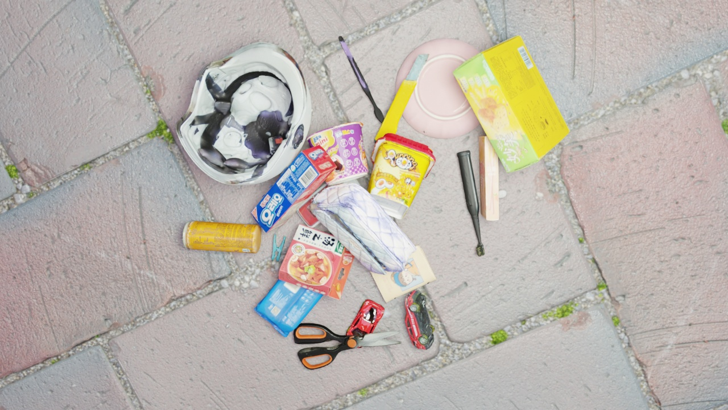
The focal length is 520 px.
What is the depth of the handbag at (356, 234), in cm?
97.5
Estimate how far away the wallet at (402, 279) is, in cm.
106.0
